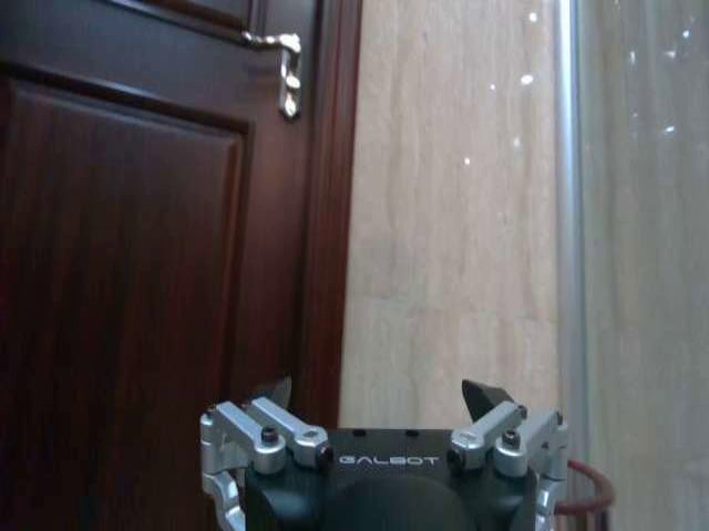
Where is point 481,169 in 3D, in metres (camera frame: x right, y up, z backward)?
(0.258, 0.156, -0.759)

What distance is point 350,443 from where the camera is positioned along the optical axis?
133 millimetres

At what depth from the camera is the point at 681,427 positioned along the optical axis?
806 millimetres

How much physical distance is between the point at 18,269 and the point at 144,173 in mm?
222

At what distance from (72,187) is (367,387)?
574mm

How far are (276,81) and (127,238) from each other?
1.202 feet

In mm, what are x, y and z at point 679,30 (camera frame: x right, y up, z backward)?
(897, 499, -1007)

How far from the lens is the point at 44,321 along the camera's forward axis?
23.20 inches

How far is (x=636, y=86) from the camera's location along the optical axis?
0.92m

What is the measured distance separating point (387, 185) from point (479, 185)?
207 mm

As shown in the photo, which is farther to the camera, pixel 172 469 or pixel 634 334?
pixel 634 334

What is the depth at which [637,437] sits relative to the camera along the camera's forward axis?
75.3 cm

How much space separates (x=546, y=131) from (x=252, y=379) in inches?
29.99

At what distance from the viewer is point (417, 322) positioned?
0.67m

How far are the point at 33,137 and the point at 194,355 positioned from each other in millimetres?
385

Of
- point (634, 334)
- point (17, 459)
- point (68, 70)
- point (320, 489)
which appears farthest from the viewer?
point (634, 334)

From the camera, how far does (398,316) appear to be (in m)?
0.66

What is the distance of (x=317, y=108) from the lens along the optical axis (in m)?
0.70

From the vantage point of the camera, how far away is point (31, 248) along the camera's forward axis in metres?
0.59

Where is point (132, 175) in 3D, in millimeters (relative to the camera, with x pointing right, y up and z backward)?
(-412, 127, -652)

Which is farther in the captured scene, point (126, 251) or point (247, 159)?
point (247, 159)

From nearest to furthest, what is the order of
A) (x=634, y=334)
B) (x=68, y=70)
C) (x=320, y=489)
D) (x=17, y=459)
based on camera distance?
(x=320, y=489), (x=17, y=459), (x=68, y=70), (x=634, y=334)

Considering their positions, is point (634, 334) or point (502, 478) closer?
point (502, 478)
